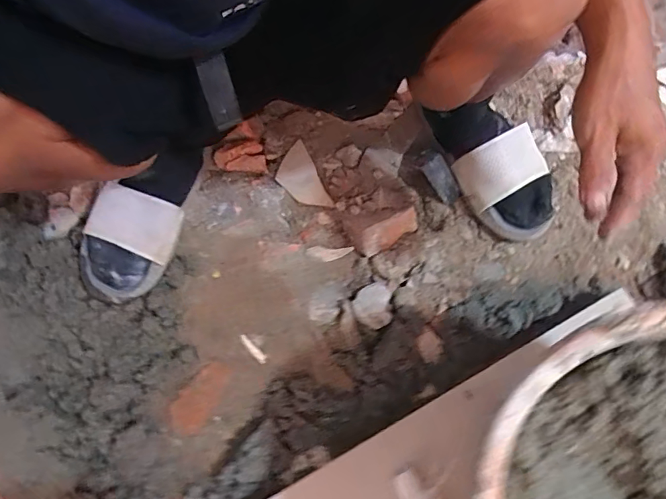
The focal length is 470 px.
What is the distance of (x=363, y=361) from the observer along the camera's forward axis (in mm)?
545

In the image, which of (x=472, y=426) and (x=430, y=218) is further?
(x=430, y=218)

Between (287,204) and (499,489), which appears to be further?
(287,204)

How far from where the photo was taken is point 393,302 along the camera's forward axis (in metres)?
0.588

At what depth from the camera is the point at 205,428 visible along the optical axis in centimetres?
51.6

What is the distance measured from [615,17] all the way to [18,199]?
0.689 meters

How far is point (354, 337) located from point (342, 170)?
0.233 metres

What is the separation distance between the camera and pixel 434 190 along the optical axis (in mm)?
619

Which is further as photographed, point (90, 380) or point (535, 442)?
point (90, 380)

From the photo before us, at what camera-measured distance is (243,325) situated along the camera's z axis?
0.569 metres

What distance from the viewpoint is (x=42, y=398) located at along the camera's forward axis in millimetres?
511

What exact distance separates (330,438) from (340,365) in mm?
81

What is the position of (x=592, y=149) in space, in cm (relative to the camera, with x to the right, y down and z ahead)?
(18.9, -7.3, 34.0)

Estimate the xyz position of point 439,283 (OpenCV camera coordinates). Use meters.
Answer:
(0.134, 0.043, 0.586)

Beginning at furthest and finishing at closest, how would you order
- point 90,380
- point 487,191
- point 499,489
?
point 487,191
point 90,380
point 499,489

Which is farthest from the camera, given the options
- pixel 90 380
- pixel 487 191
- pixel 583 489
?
pixel 487 191

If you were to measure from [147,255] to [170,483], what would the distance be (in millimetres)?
259

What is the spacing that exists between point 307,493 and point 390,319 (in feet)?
0.697

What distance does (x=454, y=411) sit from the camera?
1.579 feet

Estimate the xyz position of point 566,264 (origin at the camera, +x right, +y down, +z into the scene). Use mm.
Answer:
(290, 19, 581)

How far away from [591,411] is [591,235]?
34.8 centimetres

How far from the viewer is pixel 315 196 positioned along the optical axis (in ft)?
2.105

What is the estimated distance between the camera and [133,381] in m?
0.543
